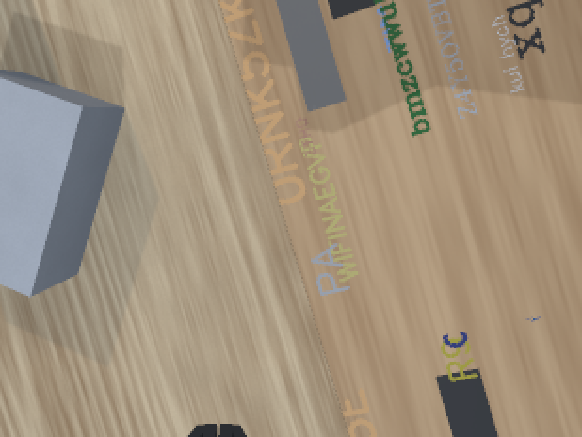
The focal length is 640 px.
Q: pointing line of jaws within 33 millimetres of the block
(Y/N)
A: N
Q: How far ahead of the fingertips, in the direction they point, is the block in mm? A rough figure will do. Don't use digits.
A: Ninety-two millimetres
